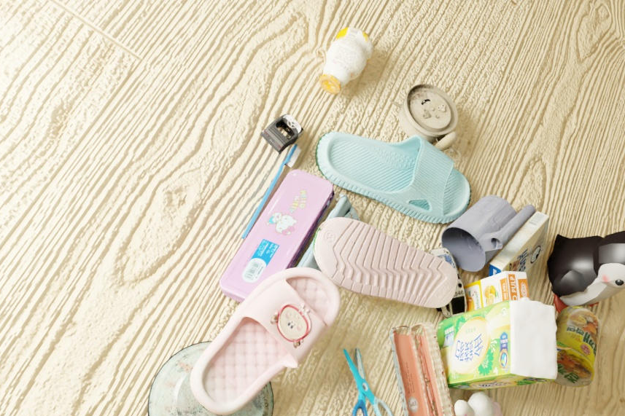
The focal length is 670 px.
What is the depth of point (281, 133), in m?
0.921
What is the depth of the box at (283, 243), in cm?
91.4
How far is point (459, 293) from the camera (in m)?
1.010
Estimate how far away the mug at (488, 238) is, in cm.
104.4
